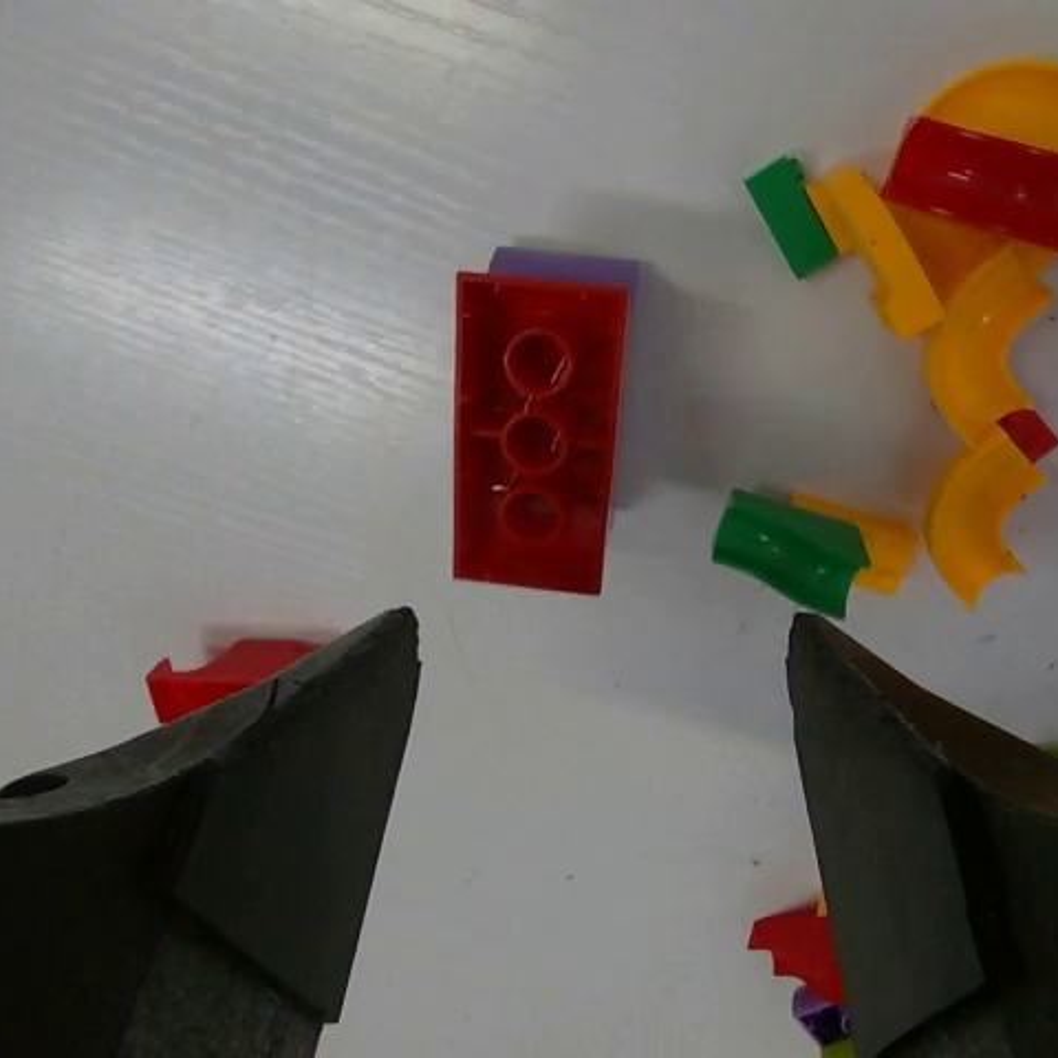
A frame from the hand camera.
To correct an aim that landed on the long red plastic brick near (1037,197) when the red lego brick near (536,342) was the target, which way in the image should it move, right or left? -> Left
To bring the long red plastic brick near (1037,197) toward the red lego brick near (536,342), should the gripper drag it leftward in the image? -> Yes
